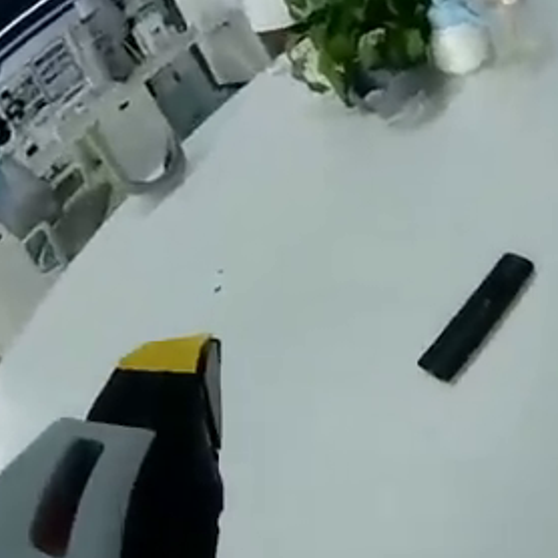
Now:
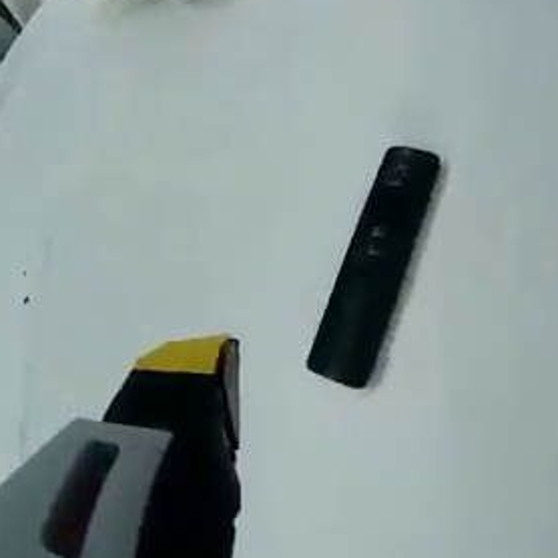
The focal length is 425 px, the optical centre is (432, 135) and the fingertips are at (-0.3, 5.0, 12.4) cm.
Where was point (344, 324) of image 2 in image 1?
[450, 345]
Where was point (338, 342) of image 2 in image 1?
[442, 353]
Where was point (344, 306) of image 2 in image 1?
[452, 336]
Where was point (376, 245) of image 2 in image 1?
[484, 310]
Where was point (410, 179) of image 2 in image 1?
[512, 274]
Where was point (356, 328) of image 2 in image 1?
[457, 348]
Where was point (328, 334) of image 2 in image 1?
[437, 348]
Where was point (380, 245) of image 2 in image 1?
[486, 310]
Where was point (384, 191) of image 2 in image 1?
[494, 279]
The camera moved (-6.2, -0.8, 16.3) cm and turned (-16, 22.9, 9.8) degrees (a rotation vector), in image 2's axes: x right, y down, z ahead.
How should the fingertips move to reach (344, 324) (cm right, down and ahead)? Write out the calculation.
In image 1: (450, 345)
Lens distortion: too large to triangulate
Estimated depth ~ 21.5 cm
Right of the camera ~ -4.9 cm
Down from the camera ~ 10.4 cm
From the fingertips = (right, down, depth) - fingertips = (-4.9, 10.4, 21.5) - (-0.3, 5.0, 12.4) = (-4.6, 5.4, 9.1) cm
Between the fingers? no
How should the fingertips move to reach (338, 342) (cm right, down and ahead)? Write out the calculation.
In image 1: (442, 353)
Lens distortion: too large to triangulate
Estimated depth ~ 21.0 cm
Right of the camera ~ -5.2 cm
Down from the camera ~ 11.4 cm
From the fingertips = (right, down, depth) - fingertips = (-5.2, 11.4, 21.0) - (-0.3, 5.0, 12.4) = (-4.9, 6.4, 8.6) cm
Between the fingers? no
